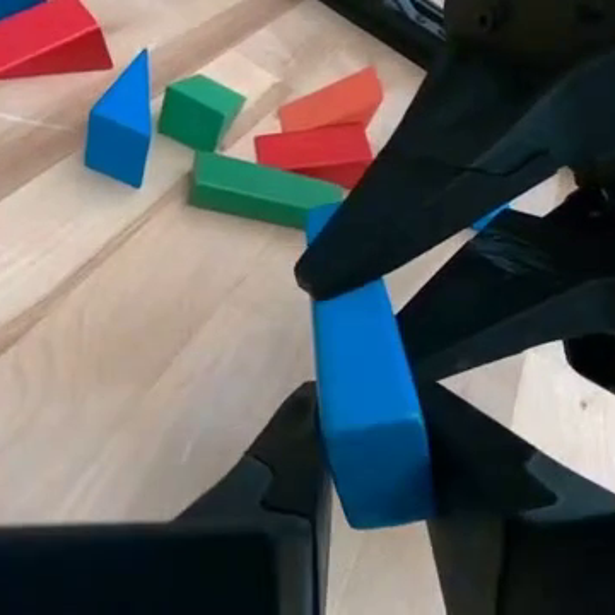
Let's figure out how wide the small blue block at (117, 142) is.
~2.3 centimetres

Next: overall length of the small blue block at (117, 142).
~5.0 centimetres

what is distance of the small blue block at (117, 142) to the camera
~23.1 centimetres

